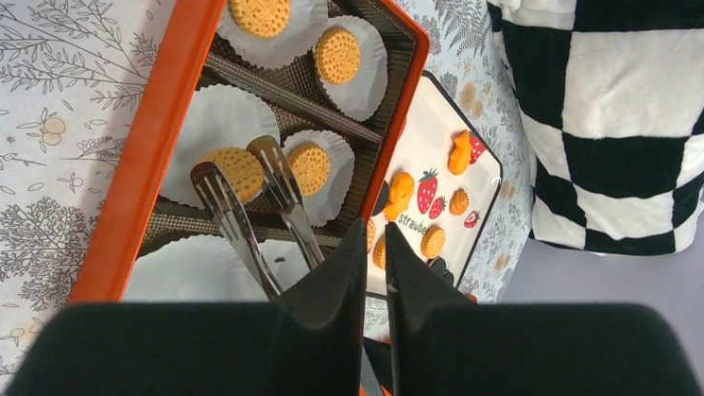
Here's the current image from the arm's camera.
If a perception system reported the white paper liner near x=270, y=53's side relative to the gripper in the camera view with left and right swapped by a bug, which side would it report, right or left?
right
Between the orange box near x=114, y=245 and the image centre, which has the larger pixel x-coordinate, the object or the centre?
the centre
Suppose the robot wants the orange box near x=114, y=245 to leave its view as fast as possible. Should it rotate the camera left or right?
right
